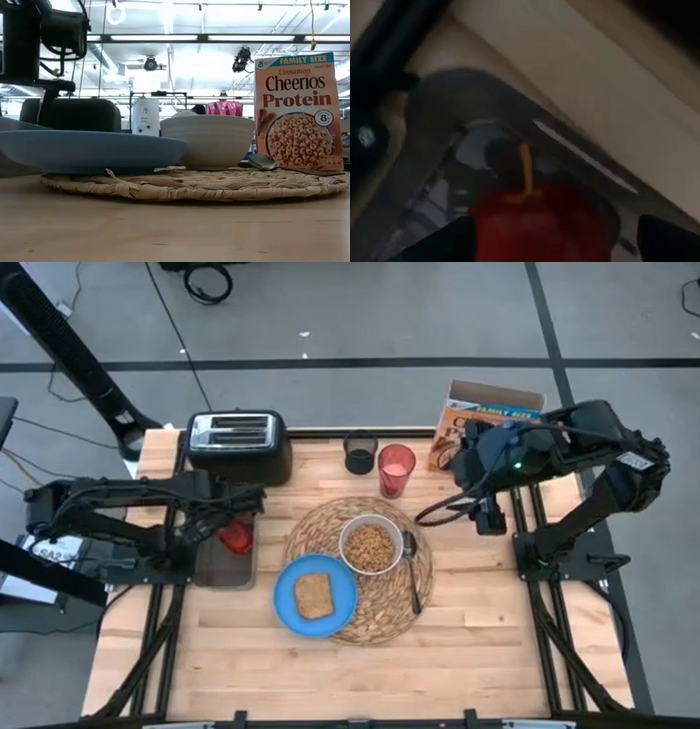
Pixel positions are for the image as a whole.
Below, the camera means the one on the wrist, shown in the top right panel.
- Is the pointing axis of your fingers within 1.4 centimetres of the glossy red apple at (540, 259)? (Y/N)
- N
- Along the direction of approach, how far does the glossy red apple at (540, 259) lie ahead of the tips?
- 1.6 centimetres
